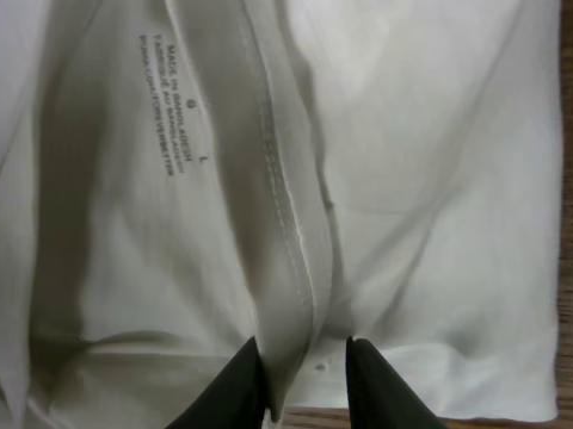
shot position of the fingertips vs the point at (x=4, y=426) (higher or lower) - higher
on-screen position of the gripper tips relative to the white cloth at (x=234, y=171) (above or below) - below
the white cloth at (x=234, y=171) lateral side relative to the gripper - left
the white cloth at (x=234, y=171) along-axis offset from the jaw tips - 0.9 cm
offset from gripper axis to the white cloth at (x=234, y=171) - left 1.6 cm, up 4.4 cm
